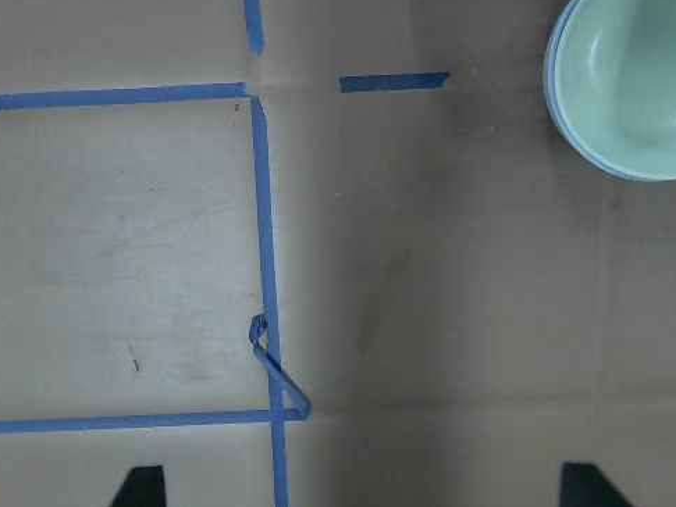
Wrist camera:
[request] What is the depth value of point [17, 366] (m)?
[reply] 0.470 m
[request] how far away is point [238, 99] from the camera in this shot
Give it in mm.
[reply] 429 mm
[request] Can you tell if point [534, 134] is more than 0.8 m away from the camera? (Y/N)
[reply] N
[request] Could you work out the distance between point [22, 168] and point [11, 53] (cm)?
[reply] 7.7 cm
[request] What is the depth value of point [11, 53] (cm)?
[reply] 41.8 cm
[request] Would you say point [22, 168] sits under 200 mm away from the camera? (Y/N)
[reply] N
